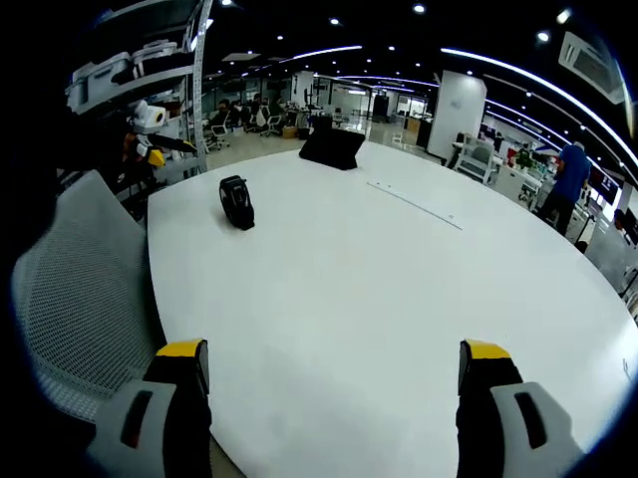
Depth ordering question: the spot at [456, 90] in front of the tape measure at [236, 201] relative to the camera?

no

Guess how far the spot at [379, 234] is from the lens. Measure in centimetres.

I'd estimate 39.3 centimetres.

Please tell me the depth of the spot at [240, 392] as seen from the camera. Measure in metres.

0.165 metres from the camera.

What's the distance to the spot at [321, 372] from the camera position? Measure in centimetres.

Maybe 19.4 centimetres.

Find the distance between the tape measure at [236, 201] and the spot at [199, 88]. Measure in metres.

Estimated: 0.991 metres.

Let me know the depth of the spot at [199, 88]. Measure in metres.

The camera is 0.734 metres from the spot at [199, 88].

